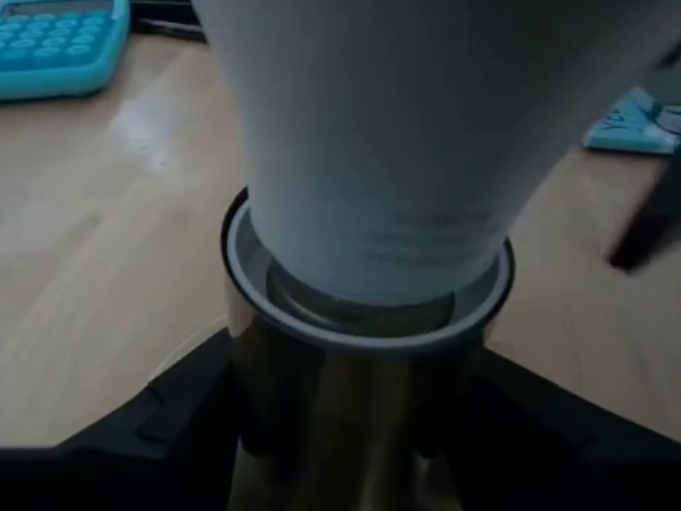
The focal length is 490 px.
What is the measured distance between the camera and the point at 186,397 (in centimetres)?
6.9

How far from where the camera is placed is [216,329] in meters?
0.166

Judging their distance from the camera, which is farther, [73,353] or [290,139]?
[73,353]

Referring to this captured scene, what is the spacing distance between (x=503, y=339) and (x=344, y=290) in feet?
0.402

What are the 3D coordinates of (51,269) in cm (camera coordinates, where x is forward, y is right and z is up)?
(18.3, -11.5, -0.5)

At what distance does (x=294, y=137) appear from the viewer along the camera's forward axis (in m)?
0.050

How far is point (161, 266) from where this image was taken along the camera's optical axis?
0.616 feet

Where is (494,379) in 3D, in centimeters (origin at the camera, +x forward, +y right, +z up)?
(8.1, 2.5, -2.0)

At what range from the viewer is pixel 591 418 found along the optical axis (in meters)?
0.069

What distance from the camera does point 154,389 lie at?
71mm

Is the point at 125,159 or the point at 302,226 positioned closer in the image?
the point at 302,226

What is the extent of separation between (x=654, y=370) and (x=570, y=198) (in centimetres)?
9.5

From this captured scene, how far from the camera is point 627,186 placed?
244 mm

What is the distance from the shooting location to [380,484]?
0.085 meters

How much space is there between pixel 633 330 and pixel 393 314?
146 mm

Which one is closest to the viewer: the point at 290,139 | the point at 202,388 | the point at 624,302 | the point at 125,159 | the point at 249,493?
the point at 290,139

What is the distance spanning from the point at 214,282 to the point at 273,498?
0.336ft

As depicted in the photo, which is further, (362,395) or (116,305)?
(116,305)

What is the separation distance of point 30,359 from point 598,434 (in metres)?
0.161

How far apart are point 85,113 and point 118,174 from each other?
77 mm

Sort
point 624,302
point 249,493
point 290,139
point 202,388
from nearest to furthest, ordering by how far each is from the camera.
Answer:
point 290,139, point 202,388, point 249,493, point 624,302

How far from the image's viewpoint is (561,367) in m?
0.163

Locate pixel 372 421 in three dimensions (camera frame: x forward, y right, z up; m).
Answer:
(0.072, 0.005, -0.024)
